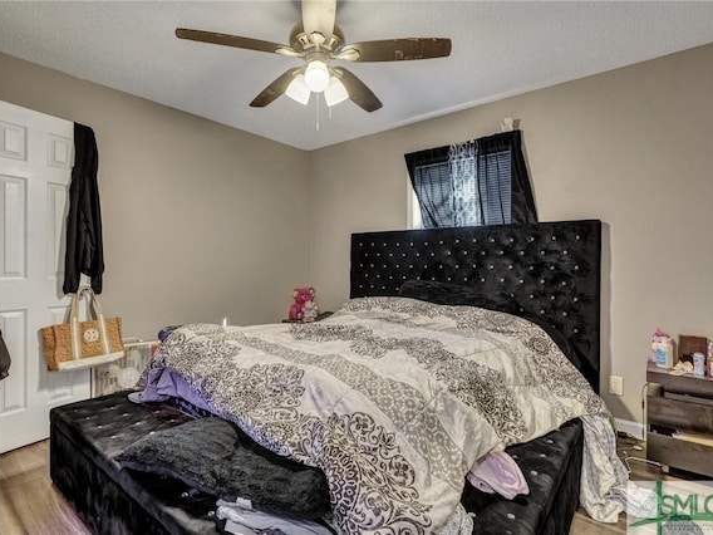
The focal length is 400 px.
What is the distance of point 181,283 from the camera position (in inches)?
136

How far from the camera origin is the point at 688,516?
6.25 feet

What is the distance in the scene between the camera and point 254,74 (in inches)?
110

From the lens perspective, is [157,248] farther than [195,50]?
Yes

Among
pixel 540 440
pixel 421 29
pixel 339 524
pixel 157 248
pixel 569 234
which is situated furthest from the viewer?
pixel 157 248

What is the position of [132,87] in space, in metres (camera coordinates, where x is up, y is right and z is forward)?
(1.36, -1.69, 3.00)

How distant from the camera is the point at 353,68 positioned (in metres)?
2.73

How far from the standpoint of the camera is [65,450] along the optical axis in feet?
6.26

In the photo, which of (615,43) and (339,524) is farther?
(615,43)

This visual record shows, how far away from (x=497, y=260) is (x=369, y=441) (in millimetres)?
2177

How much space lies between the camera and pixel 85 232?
108 inches

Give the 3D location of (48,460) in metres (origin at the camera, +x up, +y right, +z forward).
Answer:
(-1.15, -1.83, 2.36)

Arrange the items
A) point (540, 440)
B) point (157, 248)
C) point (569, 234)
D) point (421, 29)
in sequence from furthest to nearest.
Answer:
point (157, 248) → point (569, 234) → point (421, 29) → point (540, 440)

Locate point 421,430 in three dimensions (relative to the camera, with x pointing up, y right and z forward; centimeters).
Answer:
(-56, 22, 137)

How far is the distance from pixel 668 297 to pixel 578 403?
1.01m

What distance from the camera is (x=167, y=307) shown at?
336 cm

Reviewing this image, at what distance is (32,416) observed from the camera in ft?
8.39

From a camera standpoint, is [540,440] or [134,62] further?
[134,62]

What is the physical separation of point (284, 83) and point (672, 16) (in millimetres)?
2134

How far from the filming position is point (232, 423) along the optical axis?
1606 millimetres

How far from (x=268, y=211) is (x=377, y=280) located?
4.57ft

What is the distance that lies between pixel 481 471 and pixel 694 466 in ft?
4.88

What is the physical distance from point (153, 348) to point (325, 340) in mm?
1645
